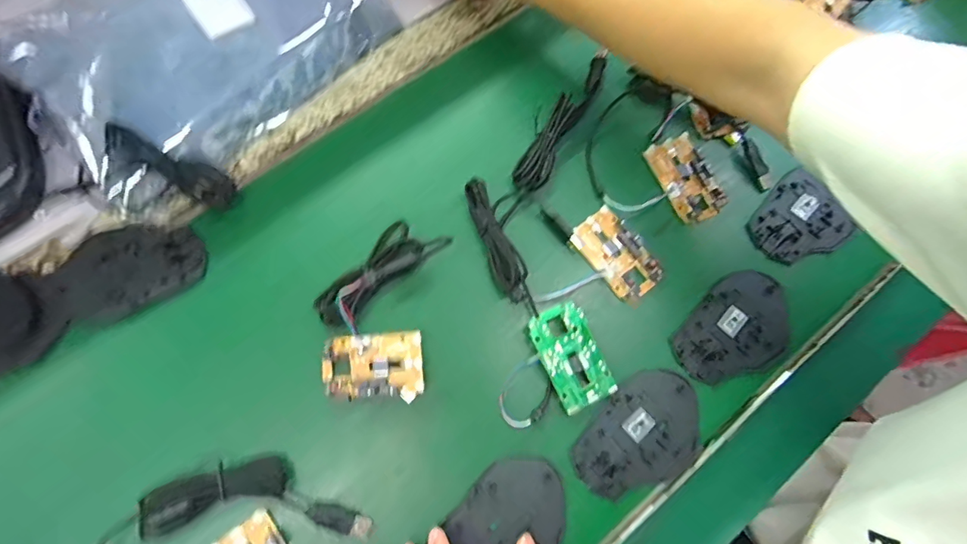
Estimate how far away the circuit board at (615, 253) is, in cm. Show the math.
Opposite edges: (584, 219), (648, 291)
True size ≈ 8.1 cm
Size in the image = √((648 - 584)² + (291 - 219)²) = 96 px
Focal length ≈ 470 px
Depth = focal length · true size / size in the image = 470 · 8.1 / 96 = 39.7 cm
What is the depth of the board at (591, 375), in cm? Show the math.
Opposite edges: (547, 309), (594, 403)
True size ≈ 8.3 cm
Size in the image = √((594 - 547)² + (403 - 309)²) = 105 px
Depth = focal length · true size / size in the image = 470 · 8.3 / 105 = 37.2 cm
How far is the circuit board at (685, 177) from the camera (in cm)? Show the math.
Opposite edges: (661, 141), (709, 218)
True size ≈ 8.0 cm
Size in the image = √((709 - 661)² + (218 - 141)²) = 91 px
Depth = focal length · true size / size in the image = 470 · 8.0 / 91 = 41.3 cm
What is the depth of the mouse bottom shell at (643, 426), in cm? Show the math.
Opposite edges: (636, 372), (635, 488)
True size ≈ 8.8 cm
Size in the image = √((636 - 635)² + (488 - 372)²) = 116 px
Depth = focal length · true size / size in the image = 470 · 8.8 / 116 = 35.7 cm
